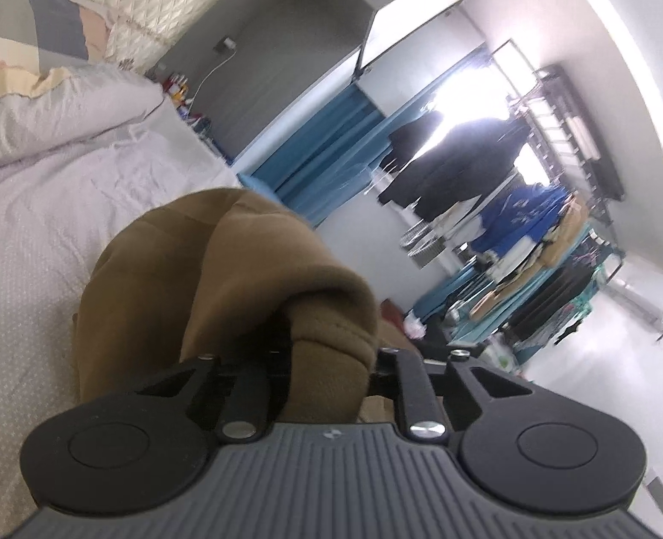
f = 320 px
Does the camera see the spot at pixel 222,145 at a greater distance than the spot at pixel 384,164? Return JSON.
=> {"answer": false}
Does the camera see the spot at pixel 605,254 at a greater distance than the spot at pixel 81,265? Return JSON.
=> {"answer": true}
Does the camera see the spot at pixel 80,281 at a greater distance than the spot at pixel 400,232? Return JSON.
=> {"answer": false}
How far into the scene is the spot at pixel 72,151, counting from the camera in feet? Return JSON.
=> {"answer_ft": 1.2}
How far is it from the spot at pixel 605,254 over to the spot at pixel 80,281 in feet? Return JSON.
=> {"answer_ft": 10.9}
